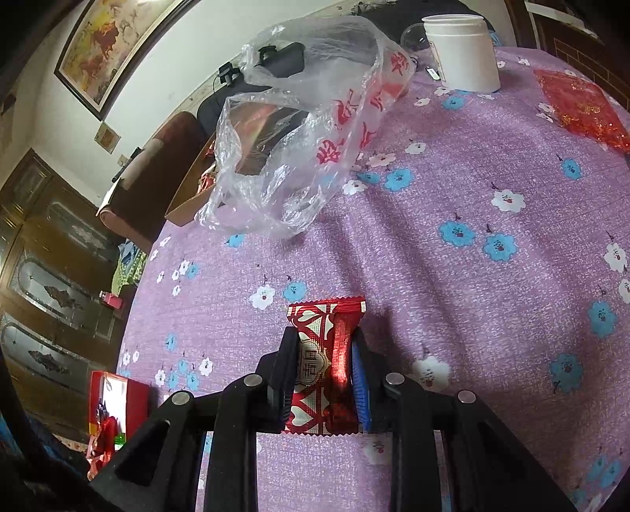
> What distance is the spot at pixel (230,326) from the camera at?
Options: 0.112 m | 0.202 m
0.202 m
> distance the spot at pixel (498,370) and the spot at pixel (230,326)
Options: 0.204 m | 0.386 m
0.204 m
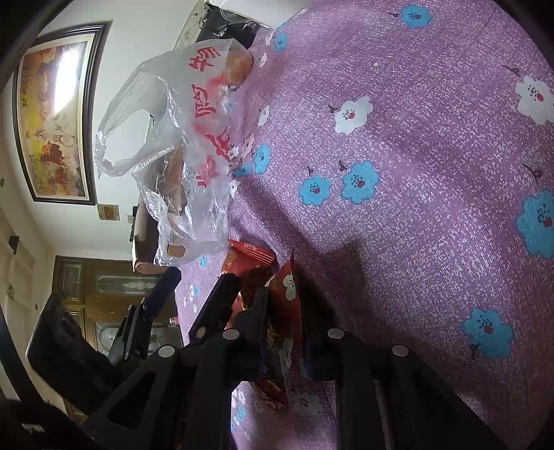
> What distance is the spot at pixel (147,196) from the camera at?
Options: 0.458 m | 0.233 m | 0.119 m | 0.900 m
0.233 m
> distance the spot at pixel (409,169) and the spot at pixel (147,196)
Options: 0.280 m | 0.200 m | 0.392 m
0.280 m
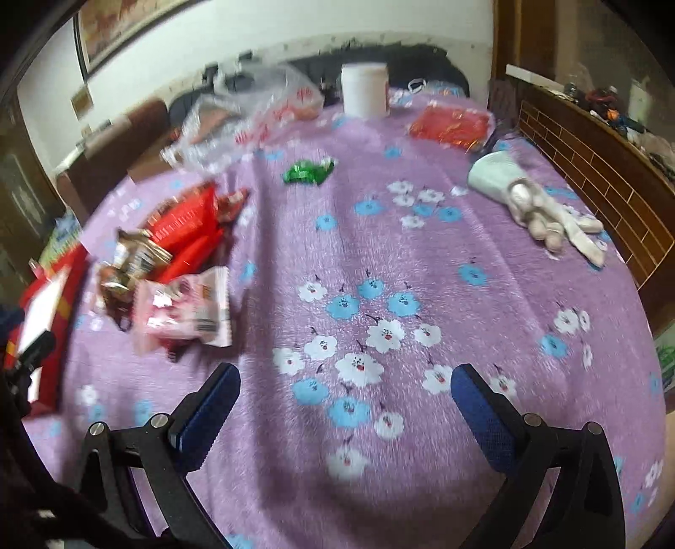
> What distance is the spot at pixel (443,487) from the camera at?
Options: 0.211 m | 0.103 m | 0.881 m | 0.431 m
0.103 m
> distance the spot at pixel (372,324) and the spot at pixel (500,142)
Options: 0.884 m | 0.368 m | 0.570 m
0.368 m
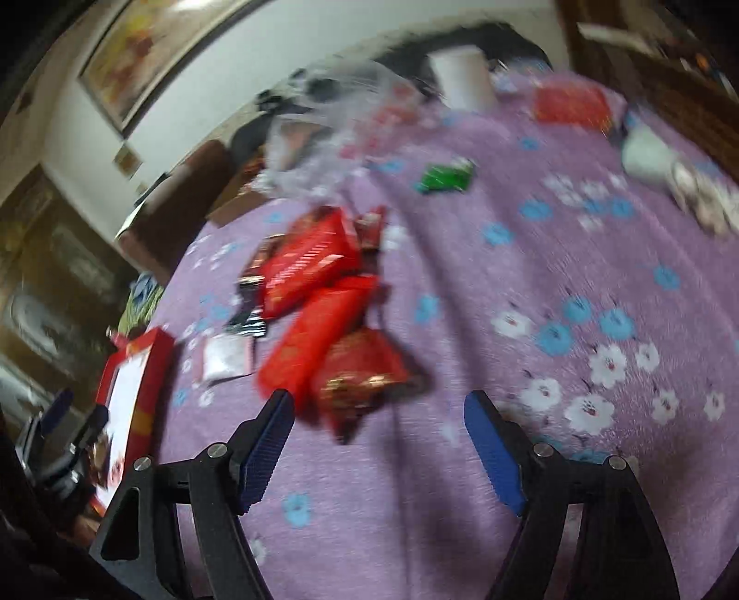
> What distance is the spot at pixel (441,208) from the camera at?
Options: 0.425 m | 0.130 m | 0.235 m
0.235 m
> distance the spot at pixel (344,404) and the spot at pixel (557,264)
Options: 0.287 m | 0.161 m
0.161 m
